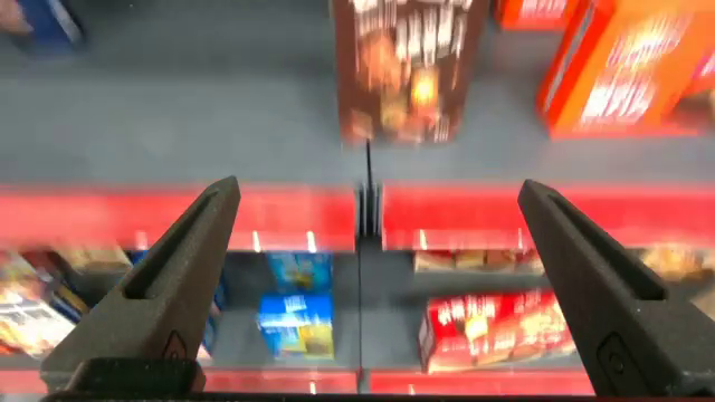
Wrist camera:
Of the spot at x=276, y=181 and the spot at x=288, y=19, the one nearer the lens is the spot at x=276, y=181.
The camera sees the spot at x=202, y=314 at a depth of 9.3 centimeters.
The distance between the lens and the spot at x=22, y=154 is 27.8 centimeters.
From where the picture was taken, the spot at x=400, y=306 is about 61.8 centimeters away.
